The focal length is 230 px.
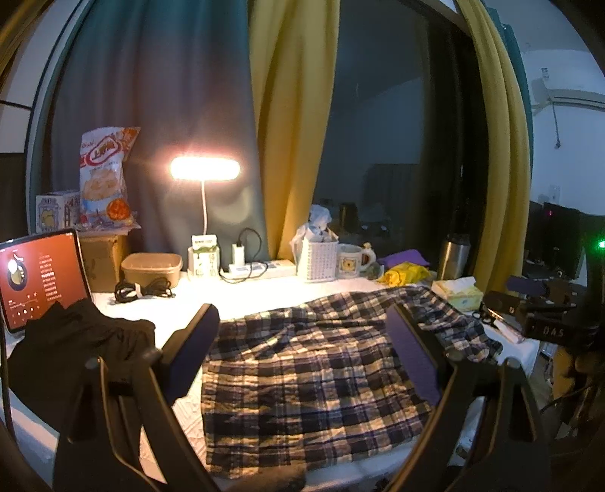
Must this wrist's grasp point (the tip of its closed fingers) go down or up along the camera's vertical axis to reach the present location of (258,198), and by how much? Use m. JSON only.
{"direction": "up", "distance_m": 0.155}

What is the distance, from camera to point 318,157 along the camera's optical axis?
59.7 cm

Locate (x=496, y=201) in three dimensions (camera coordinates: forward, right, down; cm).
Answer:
(68.3, 79.9, -17.5)

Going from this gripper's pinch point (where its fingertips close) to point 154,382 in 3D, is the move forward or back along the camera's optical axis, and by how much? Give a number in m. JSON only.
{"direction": "back", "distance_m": 0.079}

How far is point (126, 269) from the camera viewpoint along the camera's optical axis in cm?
44.5

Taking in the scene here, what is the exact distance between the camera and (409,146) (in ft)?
3.352

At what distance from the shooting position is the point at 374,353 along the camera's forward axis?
0.297m

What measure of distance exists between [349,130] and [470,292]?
2.687 ft

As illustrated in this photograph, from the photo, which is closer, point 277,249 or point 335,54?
point 335,54

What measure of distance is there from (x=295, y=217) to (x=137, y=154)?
0.506m

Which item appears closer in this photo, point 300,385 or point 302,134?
point 300,385

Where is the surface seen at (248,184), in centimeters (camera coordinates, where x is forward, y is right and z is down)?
(55.6, -13.2, -14.9)

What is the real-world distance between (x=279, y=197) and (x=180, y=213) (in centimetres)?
27.9

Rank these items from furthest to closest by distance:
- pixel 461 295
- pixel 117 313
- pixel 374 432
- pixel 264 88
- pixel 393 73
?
pixel 393 73 → pixel 264 88 → pixel 461 295 → pixel 117 313 → pixel 374 432

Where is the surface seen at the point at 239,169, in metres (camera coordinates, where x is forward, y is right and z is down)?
(0.529, -0.148, -0.183)

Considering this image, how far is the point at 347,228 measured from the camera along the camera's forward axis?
1.079 metres

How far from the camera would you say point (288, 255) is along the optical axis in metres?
0.712

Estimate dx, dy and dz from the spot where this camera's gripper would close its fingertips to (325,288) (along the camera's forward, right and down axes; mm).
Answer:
(472, 66, 82)

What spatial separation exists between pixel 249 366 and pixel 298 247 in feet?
1.344

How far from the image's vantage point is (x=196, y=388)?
0.250m

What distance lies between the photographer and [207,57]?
1.361 ft

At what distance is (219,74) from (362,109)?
2.367ft

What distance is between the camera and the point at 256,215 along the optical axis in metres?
0.607

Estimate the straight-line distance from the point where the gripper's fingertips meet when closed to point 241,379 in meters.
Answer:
0.185

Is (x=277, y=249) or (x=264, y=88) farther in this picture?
(x=277, y=249)

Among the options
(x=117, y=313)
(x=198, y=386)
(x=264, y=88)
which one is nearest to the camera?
(x=198, y=386)

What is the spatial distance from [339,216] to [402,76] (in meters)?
0.860
